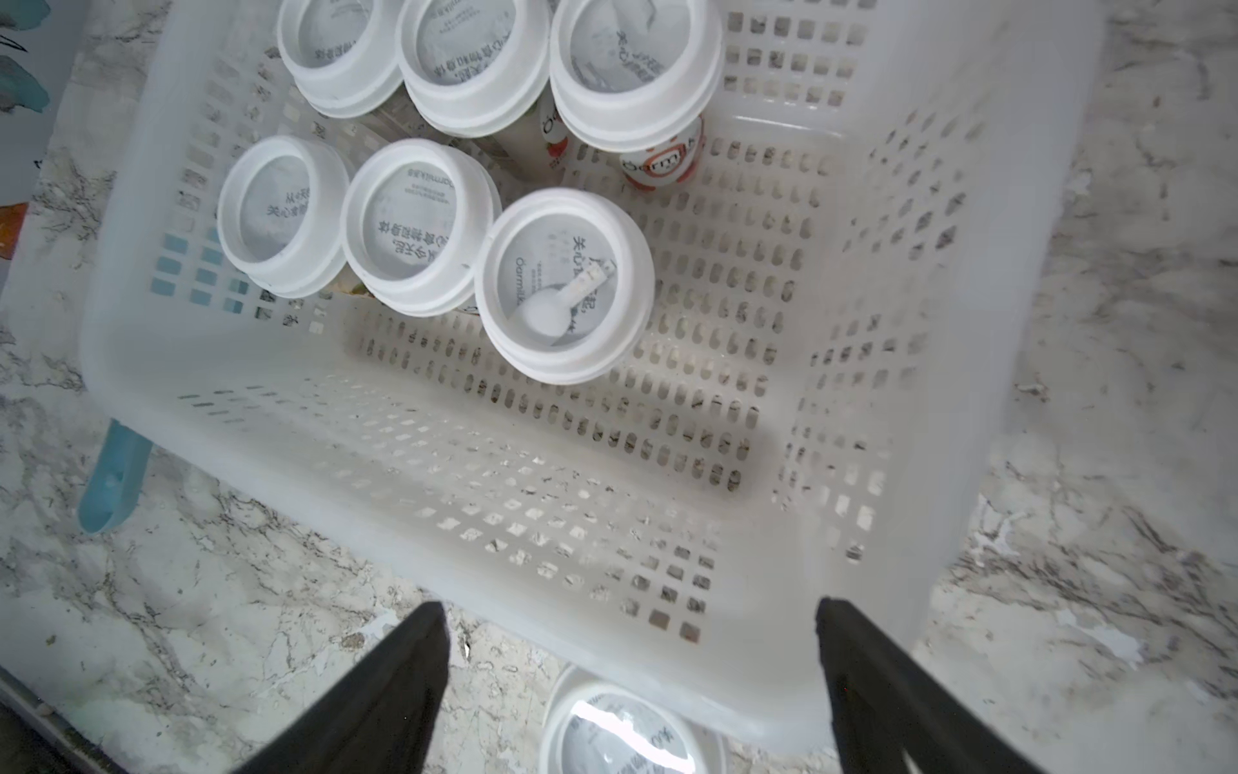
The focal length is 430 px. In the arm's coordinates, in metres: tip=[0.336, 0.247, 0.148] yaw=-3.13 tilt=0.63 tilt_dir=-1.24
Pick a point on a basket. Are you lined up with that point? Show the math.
Basket: pixel (642, 514)
Going straight down, the gripper lands at: (671, 545)
Gap right in the picture ≈ -0.016 m
Gap up in the picture ≈ 0.008 m
Picture right, in the arm's axes = (cos(yaw), sin(yaw)) = (cos(-3.13), sin(-3.13)) = (-1.000, -0.012)
Picture up, in the arm's axes = (-sin(yaw), cos(yaw)) = (0.012, -1.000)
Move = gap right × picture right + gap up × picture up = -0.016 × (-1.000, -0.012) + 0.008 × (0.012, -1.000) = (0.016, -0.008) m
Target = tip + move = (0.336, 0.247) + (0.016, -0.008) = (0.352, 0.239) m
Distance to move = √(0.016² + (-0.008)²) = 0.018 m
Lined up (within 0.02 m)? 0.018 < 0.02, so yes
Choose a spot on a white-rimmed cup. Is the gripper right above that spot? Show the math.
White-rimmed cup: pixel (561, 229)
Going straight down, the gripper lands at: (671, 545)
Gap right in the picture ≈ -0.039 m
Gap up in the picture ≈ 0.115 m
Picture right, in the arm's axes = (cos(yaw), sin(yaw)) = (cos(-3.13), sin(-3.13)) = (-1.000, -0.012)
Picture up, in the arm's axes = (-sin(yaw), cos(yaw)) = (0.012, -1.000)
Move = gap right × picture right + gap up × picture up = -0.039 × (-1.000, -0.012) + 0.115 × (0.012, -1.000) = (0.040, -0.115) m
Target = tip + move = (0.336, 0.247) + (0.040, -0.115) = (0.376, 0.132) m
Distance to move = √(0.040² + (-0.115)²) = 0.122 m
Lined up (within 0.02 m)? 0.122 ≥ 0.02, so no
